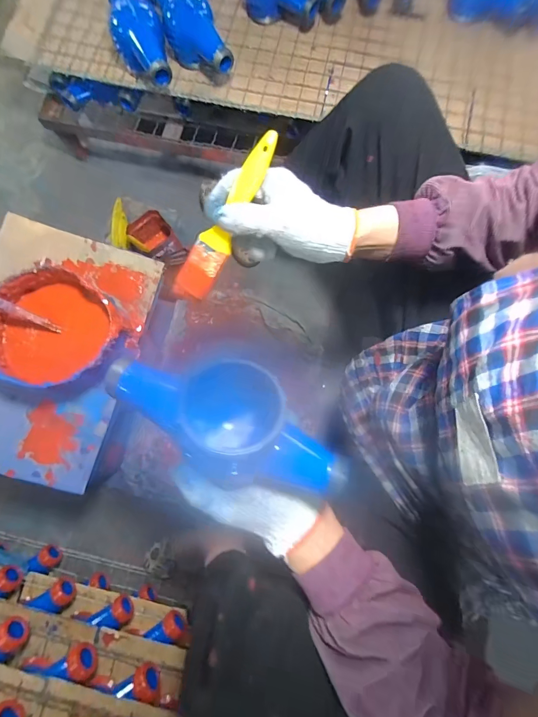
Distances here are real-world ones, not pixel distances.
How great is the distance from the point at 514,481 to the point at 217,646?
270mm

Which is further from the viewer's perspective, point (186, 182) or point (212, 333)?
point (186, 182)

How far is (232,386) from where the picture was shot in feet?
2.498

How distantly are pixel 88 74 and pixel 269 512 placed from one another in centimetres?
85.5

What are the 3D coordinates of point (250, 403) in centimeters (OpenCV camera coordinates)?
(-4.0, 9.9, 75.3)

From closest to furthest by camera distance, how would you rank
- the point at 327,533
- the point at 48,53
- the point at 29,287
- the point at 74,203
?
the point at 327,533
the point at 29,287
the point at 48,53
the point at 74,203

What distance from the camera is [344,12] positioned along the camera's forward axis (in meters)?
0.679

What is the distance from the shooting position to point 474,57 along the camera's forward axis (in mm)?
639

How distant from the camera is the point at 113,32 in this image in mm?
614

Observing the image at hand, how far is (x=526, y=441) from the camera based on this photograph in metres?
0.193

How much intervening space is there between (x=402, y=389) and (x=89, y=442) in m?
0.453

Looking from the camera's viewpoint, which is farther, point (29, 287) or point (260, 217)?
point (29, 287)

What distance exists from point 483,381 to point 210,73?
0.761 m

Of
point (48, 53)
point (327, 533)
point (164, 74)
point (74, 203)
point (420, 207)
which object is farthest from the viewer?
point (74, 203)

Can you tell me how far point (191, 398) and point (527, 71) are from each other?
2.967ft

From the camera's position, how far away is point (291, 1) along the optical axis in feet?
2.074

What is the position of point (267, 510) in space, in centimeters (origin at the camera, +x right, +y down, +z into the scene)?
(-0.1, 13.0, 29.1)

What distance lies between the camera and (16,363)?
49.9 cm

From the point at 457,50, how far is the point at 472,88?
0.078 m

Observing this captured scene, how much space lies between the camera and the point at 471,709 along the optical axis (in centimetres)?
24.8

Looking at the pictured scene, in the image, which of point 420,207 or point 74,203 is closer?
point 420,207

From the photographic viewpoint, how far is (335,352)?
29.82 inches

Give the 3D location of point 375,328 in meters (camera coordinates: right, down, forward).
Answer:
(0.239, -0.067, 0.772)
